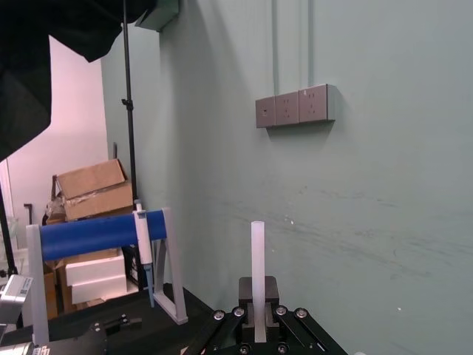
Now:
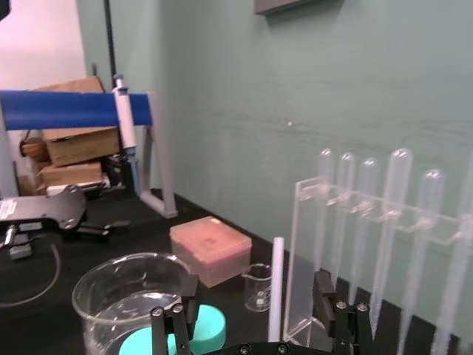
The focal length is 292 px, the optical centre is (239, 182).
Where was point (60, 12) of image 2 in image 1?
[89, 101]
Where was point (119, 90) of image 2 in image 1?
[138, 214]
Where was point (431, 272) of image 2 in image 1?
out of view
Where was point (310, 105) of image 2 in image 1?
[308, 209]
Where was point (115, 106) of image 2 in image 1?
[135, 227]
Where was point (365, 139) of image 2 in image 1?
[360, 246]
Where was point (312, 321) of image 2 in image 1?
out of view
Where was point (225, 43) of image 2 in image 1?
[232, 145]
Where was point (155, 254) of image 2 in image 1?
out of view
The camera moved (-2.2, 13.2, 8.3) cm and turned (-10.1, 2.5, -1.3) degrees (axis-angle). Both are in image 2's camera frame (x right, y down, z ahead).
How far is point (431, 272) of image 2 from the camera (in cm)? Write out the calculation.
Same point in image 1: out of view, so can't triangulate
Depth ≈ 59.3 cm
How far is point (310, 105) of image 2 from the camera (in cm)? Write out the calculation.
Same point in image 1: (308, 209)
Lens distortion: small
Corrected for the turn = (308, 209) rotated by (10.1, -2.5, 1.3) degrees = (295, 159)
Parallax in y = 159 − 105 = 54 px
Pixels from centre = 159 − 182 = -23 px
Depth = (focal length × move down − pixels from centre × move ahead) ÷ parallax = (292 × 13.2 − (-23) × 8.3) ÷ 54 = (3854.4 − (-190.9)) ÷ 54 = 4045.3 ÷ 54 = 74.9 cm
